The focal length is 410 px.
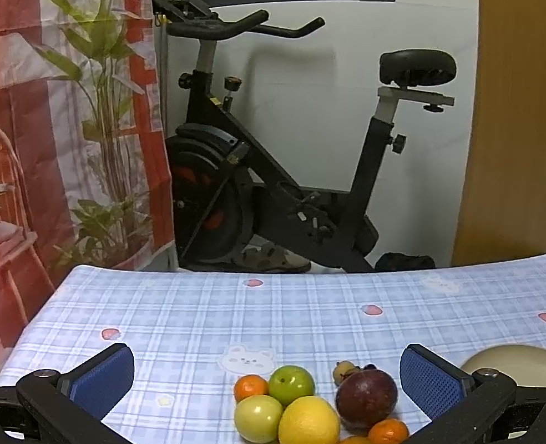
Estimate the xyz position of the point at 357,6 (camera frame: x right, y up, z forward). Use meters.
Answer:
(0.271, 0.692, 1.193)

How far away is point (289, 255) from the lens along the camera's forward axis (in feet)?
4.799

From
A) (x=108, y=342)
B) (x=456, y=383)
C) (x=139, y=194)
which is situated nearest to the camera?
(x=456, y=383)

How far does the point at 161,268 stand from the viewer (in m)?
1.331

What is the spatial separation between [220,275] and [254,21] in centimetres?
60.7

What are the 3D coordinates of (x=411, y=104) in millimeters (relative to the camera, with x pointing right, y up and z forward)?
(448, 382, 1259)

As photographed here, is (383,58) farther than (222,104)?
No

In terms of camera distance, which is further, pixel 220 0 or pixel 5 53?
pixel 220 0

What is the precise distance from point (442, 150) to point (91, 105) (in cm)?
106.9

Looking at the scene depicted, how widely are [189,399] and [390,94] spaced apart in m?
0.873

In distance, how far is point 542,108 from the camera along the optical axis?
582mm

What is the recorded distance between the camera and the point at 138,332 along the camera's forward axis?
1.663 ft

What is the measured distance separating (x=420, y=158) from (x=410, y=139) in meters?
0.071

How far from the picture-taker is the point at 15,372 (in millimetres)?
422

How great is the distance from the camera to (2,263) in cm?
79.6

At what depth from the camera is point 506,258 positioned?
2.342 ft

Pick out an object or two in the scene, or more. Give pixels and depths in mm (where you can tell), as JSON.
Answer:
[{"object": "dark purple mangosteen", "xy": [366, 399], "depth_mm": 347}, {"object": "blue-checked tablecloth", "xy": [329, 313], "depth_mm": 542}, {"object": "yellow citrus", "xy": [308, 428], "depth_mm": 319}, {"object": "exercise bike", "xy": [322, 224]}, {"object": "small orange", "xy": [251, 388], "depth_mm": 383}, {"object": "pale green fruit", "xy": [258, 419], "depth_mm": 341}]

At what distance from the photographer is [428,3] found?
43.41 inches
